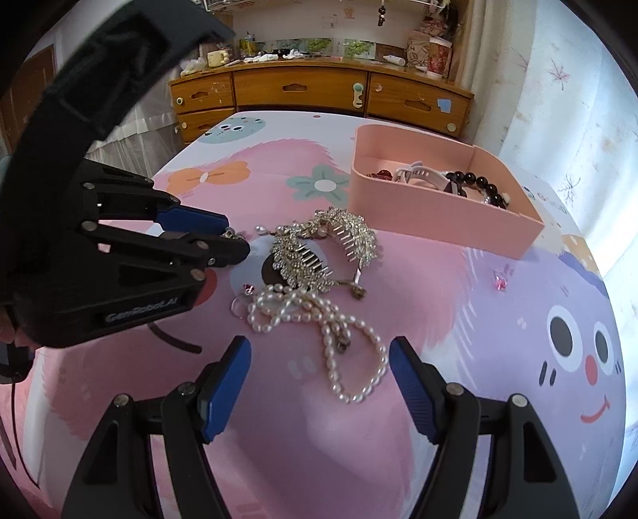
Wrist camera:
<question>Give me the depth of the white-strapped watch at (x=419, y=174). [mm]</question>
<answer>217 mm</answer>
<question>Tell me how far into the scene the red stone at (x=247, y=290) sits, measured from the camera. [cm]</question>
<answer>15.2 cm</answer>
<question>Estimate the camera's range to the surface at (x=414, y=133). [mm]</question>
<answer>223 mm</answer>
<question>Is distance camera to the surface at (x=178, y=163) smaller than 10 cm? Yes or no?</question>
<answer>no</answer>
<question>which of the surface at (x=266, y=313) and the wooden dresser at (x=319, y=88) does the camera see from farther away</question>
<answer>the wooden dresser at (x=319, y=88)</answer>
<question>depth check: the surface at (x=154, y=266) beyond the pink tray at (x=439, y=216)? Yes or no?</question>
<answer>no</answer>
